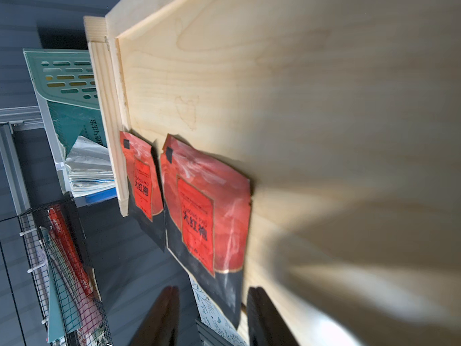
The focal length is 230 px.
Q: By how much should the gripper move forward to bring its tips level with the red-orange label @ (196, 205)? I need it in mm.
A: That'd be 42 millimetres.
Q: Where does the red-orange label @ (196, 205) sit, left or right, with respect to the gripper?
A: Left, no doubt.
